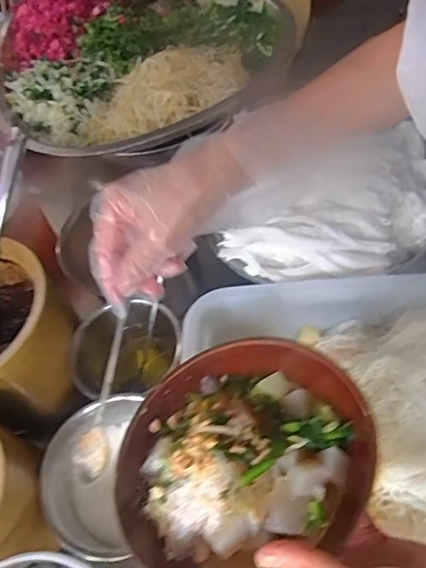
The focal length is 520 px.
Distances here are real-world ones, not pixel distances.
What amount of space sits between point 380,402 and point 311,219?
19.8 cm

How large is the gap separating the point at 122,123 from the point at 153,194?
1.010ft

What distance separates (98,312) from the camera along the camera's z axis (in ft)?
1.87

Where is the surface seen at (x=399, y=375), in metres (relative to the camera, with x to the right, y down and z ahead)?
(0.169, 0.083, 0.467)

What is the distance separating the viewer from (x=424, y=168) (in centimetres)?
61.2

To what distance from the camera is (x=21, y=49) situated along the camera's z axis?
2.470 feet

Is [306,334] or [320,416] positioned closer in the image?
[320,416]

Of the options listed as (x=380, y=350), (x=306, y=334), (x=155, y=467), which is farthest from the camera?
(x=306, y=334)

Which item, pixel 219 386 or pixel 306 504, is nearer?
pixel 306 504

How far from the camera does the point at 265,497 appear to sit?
34.0cm

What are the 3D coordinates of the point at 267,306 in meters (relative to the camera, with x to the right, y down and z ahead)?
(0.056, 0.023, 0.536)

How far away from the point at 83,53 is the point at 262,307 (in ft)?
1.53

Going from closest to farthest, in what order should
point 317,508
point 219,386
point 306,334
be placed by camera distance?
point 317,508
point 219,386
point 306,334

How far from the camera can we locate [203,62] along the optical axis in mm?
642

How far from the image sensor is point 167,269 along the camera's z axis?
1.323ft

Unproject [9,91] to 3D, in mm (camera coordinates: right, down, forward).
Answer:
(-266, -252, 690)

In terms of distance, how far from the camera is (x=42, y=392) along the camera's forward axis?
1.863 feet

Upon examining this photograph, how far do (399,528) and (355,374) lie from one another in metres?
0.14

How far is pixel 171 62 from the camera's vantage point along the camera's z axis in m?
0.64

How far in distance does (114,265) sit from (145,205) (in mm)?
57

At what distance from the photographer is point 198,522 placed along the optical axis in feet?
1.14

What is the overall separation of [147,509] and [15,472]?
0.524ft

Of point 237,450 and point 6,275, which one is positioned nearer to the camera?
point 237,450
